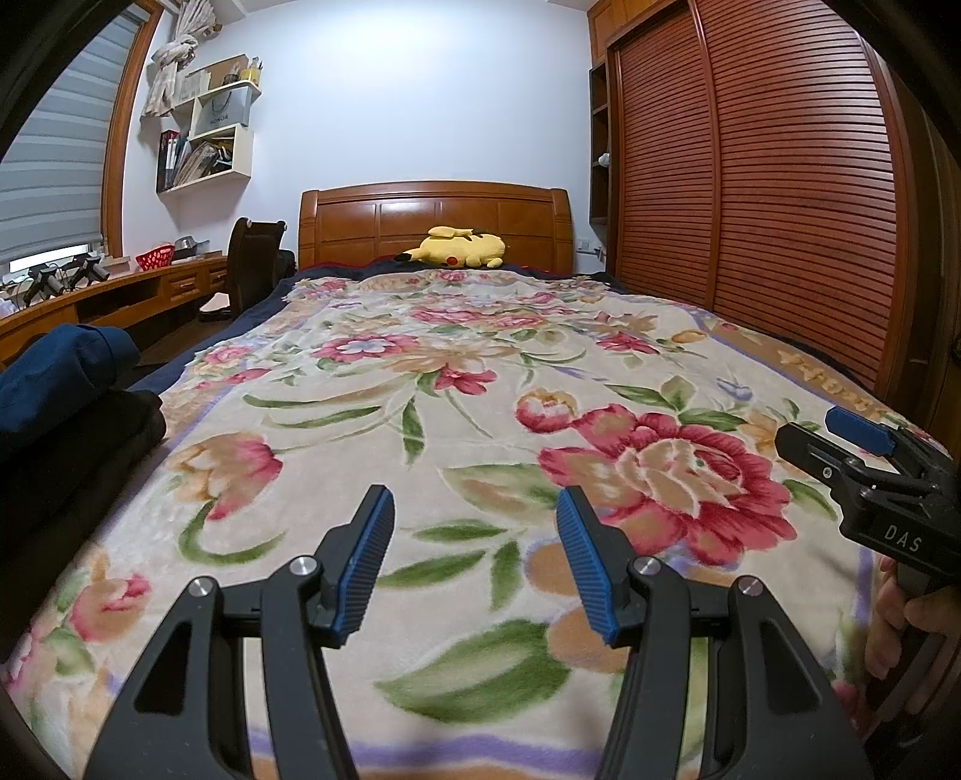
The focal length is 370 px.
Which of the floral blanket at (481, 372) and the yellow plush toy at (457, 246) is at the greater distance from the camera?
=> The yellow plush toy
Give an estimate of the overall length of the yellow plush toy at (457, 246).
=> 39.1 centimeters
Q: distance between the slatted wooden wardrobe at (751, 180) and the yellow plush toy at (457, 246)?
=> 125.4 centimeters
